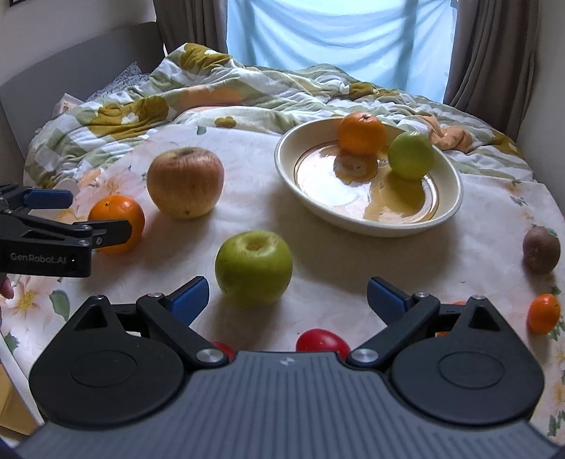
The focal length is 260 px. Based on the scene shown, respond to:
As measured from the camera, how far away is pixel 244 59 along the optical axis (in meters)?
1.434

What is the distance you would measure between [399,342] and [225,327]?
0.438 ft

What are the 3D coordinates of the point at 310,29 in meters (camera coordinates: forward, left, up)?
(1.199, -0.140, 1.046)

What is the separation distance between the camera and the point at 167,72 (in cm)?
92.8

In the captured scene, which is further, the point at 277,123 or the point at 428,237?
the point at 277,123

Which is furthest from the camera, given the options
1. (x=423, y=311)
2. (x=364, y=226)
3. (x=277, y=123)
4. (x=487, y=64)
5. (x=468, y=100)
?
(x=468, y=100)

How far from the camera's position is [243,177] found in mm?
284

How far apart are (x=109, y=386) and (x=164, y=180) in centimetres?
18.6

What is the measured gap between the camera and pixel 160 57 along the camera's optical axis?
1.294 m

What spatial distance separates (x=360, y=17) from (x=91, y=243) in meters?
1.523

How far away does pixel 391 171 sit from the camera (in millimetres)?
281

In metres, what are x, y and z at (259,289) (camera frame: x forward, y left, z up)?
(0.152, 0.016, -0.043)

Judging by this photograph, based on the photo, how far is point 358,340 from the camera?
158 mm

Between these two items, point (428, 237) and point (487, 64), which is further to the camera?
point (487, 64)

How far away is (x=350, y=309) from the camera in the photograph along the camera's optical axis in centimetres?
17.5

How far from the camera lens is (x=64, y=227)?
11.5 cm

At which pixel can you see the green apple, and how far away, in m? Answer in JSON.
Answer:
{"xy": [253, 266], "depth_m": 0.151}

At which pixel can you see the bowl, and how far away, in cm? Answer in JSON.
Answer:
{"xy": [448, 208], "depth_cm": 20.8}

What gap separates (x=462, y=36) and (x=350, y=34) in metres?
0.609
